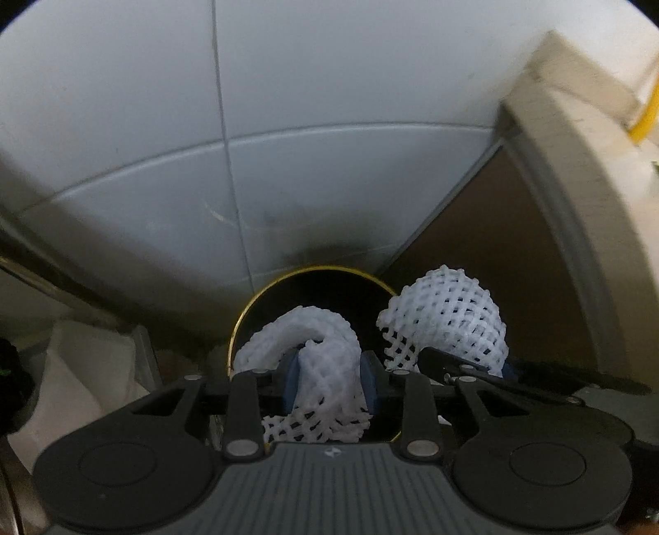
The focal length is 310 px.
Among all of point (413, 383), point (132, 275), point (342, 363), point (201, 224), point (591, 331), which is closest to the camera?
point (413, 383)

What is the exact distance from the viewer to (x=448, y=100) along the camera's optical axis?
0.174 meters

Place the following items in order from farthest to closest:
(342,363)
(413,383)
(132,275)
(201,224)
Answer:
(132,275), (201,224), (342,363), (413,383)

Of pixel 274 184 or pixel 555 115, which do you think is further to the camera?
pixel 274 184

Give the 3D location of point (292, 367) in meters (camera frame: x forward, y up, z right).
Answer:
(0.118, -0.032, -0.015)

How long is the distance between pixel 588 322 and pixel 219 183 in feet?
0.947

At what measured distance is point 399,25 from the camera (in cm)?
11.2

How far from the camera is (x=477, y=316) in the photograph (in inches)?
6.57

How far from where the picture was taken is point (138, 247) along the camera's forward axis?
23.2 centimetres

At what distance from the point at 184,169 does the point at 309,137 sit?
0.084 metres

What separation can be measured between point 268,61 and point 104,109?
8.7 cm

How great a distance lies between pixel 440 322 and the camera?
0.172m

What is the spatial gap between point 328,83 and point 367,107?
0.035 m

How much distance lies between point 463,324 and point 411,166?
0.487 ft

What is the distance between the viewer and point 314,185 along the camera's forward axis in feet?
0.781

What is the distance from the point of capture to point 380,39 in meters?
0.120

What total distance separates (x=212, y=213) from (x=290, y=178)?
6.8 centimetres

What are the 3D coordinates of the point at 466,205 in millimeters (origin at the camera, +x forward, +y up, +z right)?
(288, 83, 140)

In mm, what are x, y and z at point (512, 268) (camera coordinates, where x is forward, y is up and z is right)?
(245, 15, 166)

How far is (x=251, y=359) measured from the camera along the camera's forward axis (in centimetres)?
15.0

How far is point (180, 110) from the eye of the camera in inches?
5.07

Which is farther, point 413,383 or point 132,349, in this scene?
point 132,349

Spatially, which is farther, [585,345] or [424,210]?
[424,210]
